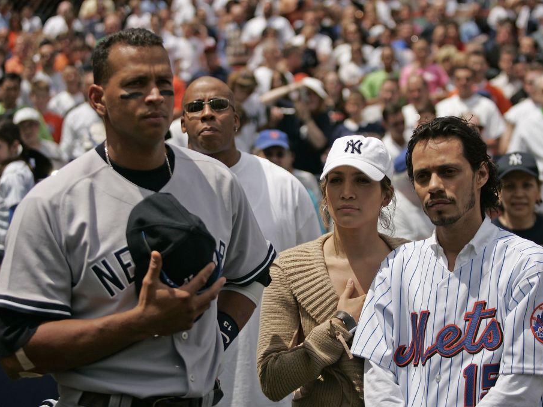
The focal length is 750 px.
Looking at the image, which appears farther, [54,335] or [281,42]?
[281,42]

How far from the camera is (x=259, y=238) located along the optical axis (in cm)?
284

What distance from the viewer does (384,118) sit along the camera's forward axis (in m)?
8.70

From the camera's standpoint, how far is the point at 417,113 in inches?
344

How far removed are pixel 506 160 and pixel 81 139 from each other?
5762 millimetres

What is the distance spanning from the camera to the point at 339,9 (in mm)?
15570

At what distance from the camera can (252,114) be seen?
9.44m

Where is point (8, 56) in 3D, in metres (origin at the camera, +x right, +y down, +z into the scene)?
(-5.06, -2.83, 14.64)

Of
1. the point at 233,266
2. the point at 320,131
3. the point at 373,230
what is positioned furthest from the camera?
the point at 320,131

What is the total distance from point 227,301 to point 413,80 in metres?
6.82

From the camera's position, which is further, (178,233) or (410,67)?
(410,67)

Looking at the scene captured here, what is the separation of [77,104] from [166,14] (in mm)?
5060

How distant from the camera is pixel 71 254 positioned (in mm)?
2318

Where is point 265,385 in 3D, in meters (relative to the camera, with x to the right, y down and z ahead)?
(-0.02, 0.75, 3.11)

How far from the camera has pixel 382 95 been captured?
9.97 m

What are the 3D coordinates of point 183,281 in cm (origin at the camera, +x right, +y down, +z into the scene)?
(-26, 23, 226)

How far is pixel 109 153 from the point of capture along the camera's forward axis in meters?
2.49

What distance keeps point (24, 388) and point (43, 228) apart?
3.10m

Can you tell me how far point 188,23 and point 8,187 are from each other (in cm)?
799

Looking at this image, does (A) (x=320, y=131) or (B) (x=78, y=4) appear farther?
(B) (x=78, y=4)

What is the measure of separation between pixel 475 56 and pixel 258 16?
20.5 feet

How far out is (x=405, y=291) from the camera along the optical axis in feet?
9.35

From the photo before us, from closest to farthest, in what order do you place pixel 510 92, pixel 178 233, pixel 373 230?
pixel 178 233 < pixel 373 230 < pixel 510 92
